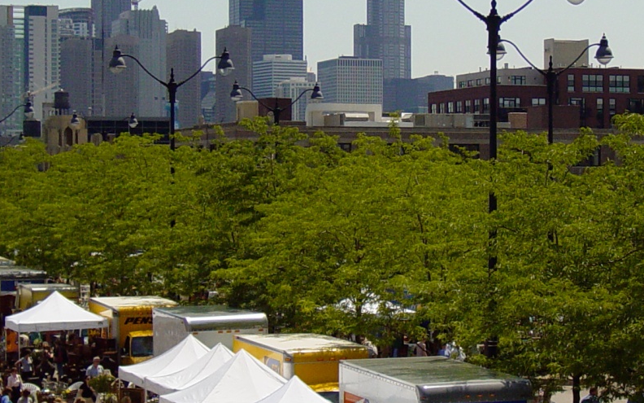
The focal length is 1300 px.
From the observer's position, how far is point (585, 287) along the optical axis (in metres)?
20.2

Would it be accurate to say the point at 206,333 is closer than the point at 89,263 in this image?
Yes

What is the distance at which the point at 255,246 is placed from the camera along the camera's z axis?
32954 millimetres

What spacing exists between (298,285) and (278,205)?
324 cm

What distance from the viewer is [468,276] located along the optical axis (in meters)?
23.2

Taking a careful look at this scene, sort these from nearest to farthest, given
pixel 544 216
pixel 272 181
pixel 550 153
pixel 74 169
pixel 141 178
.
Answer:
pixel 544 216, pixel 550 153, pixel 272 181, pixel 141 178, pixel 74 169

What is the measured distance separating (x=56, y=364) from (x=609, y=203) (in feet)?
75.5

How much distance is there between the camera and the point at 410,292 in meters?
26.3

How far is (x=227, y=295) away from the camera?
35298 mm

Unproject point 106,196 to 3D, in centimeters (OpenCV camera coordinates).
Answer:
(-747, -18, 4581)

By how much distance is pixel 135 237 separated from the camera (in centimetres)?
4019

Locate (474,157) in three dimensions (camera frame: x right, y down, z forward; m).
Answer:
(4.26, -1.22, 36.18)

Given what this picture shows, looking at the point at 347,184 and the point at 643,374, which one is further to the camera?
the point at 347,184

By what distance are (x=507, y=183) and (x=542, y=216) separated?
132 inches

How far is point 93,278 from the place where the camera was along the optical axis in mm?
44746

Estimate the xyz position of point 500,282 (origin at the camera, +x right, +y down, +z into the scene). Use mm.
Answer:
(3004, 1357, 21842)

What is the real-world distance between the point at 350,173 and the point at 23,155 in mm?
42327

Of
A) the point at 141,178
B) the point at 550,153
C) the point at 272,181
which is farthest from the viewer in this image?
the point at 141,178

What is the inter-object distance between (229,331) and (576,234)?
12.8m

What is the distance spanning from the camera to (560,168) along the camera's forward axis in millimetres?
26888

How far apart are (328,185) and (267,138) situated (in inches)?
259

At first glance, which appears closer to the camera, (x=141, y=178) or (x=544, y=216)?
(x=544, y=216)

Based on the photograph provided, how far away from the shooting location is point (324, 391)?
25260 mm
